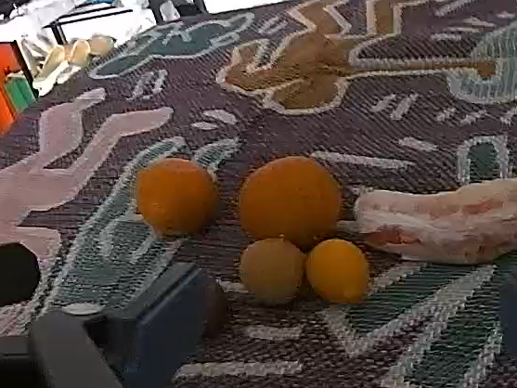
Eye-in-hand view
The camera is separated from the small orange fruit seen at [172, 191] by 30.4 cm.
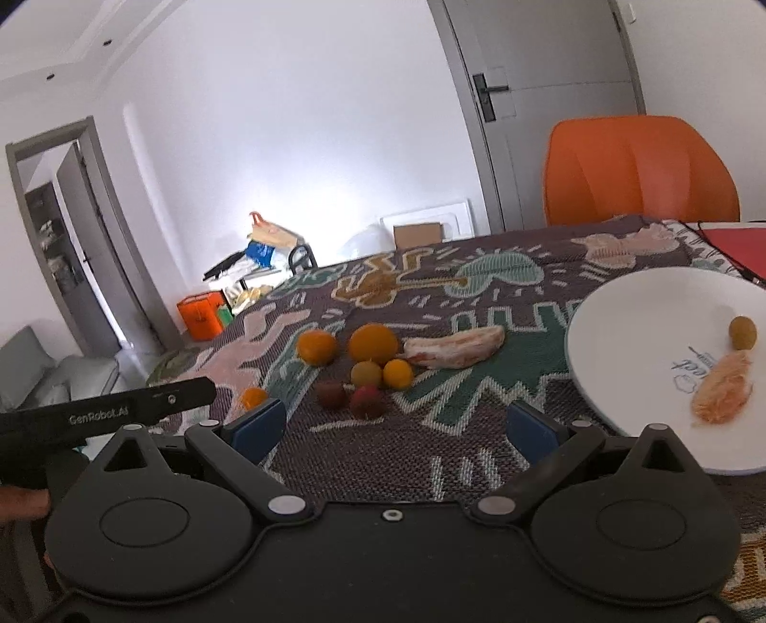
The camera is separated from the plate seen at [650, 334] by 22.2 cm.
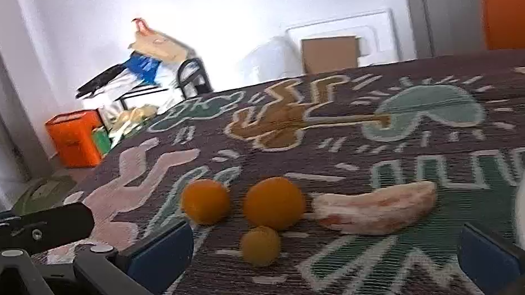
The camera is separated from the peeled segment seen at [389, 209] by 25.8 cm.
